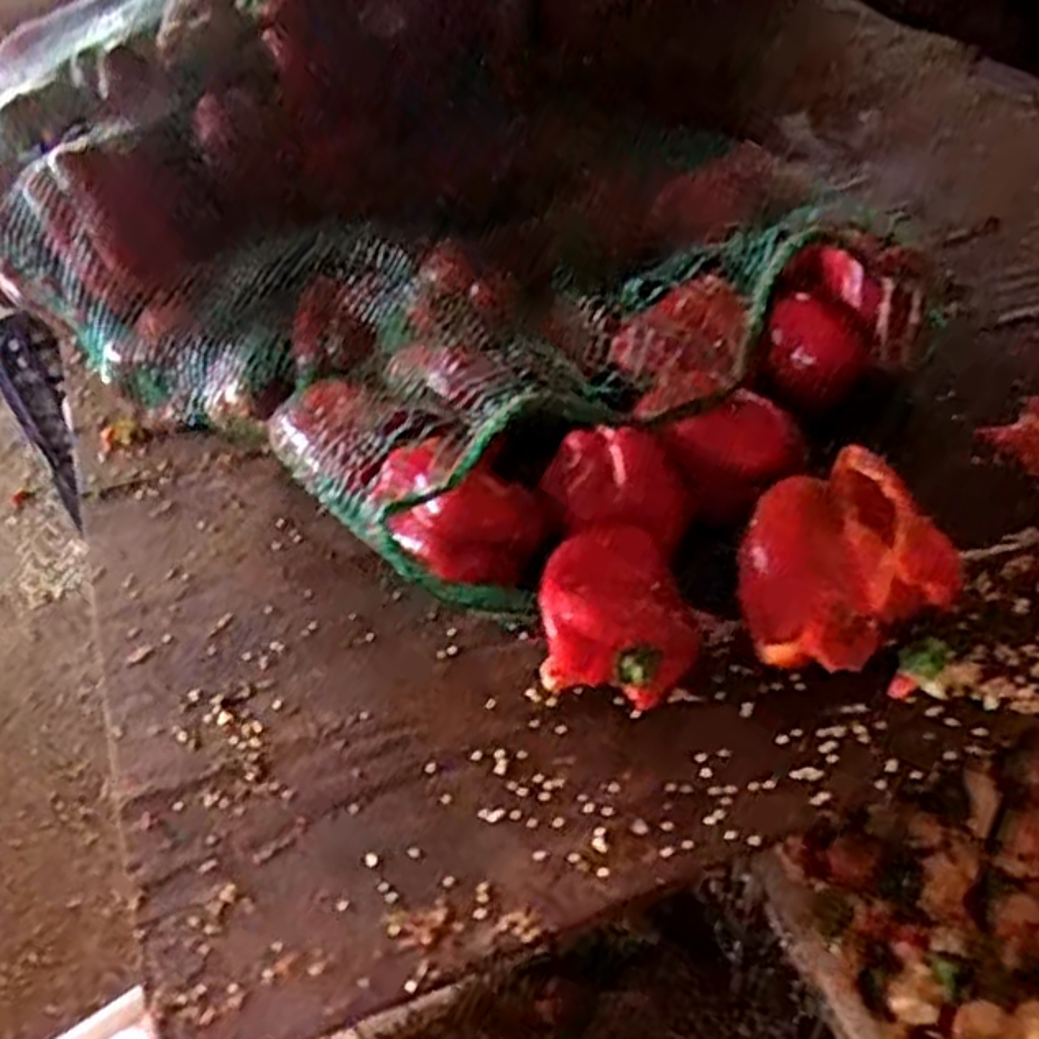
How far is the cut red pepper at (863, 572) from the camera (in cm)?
62.5
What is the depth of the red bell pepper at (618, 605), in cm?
61.2
